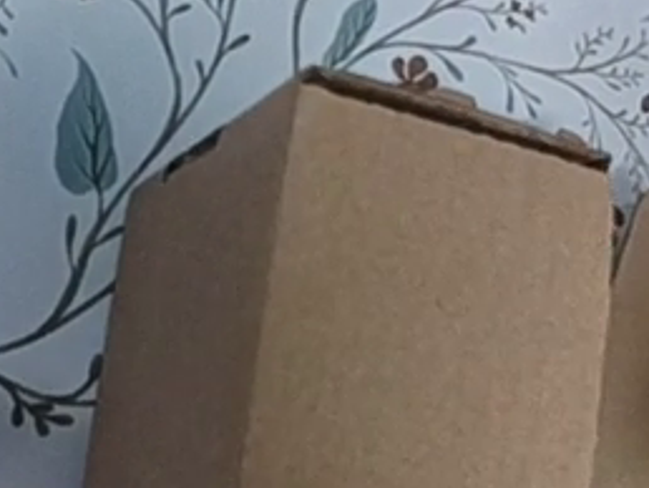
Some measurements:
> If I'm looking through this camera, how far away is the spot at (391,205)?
Approx. 10.2cm
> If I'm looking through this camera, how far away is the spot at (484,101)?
Approx. 23.4cm
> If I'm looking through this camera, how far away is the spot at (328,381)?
Approx. 9.5cm
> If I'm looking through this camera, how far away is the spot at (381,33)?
Approx. 22.1cm
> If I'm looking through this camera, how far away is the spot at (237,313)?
Approx. 10.2cm
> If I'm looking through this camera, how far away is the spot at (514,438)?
Approx. 10.1cm
